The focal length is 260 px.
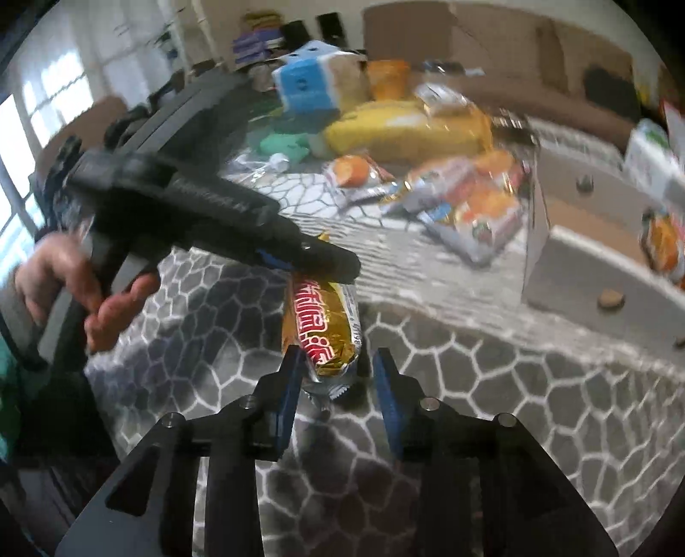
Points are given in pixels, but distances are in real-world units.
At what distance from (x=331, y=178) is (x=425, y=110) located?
0.545 feet

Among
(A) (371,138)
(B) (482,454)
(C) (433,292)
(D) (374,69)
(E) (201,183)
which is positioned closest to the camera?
(B) (482,454)

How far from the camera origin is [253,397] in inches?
3.28

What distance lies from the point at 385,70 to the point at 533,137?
27.4 cm

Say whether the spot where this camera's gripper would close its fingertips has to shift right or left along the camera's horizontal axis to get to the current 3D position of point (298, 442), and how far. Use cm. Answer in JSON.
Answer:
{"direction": "left", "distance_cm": 2.4}

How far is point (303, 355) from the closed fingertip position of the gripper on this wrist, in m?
0.02

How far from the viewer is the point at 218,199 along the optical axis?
0.286 feet

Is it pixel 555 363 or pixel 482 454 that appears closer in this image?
pixel 482 454

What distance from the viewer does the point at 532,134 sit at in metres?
0.30

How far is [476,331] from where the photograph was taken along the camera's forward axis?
0.16 m

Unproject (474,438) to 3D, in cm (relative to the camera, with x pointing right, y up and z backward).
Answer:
(4.3, -4.8, -6.4)

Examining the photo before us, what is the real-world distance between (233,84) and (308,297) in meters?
0.12

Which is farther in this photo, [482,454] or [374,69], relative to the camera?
[374,69]

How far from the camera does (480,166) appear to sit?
0.761 ft

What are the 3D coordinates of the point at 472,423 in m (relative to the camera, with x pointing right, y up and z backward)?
(0.045, -0.046, -0.070)

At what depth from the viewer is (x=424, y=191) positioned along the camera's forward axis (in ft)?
0.68

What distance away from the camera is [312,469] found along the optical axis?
126 mm

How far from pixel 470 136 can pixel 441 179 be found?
108mm

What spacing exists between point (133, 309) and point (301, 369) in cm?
9.8

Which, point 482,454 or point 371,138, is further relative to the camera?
point 371,138

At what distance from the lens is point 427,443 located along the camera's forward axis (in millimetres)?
65

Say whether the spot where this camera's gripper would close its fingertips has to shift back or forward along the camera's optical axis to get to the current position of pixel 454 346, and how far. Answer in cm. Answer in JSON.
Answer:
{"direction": "forward", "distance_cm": 2.8}

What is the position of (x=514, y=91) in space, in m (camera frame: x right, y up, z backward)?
(0.705, 0.765, -0.652)

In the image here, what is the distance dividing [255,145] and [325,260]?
413 millimetres

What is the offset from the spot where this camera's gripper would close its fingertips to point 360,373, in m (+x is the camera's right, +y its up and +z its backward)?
(0.014, -0.020, -0.032)

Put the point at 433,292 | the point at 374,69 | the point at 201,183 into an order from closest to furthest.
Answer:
the point at 201,183 → the point at 433,292 → the point at 374,69

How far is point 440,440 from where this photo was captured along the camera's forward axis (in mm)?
63
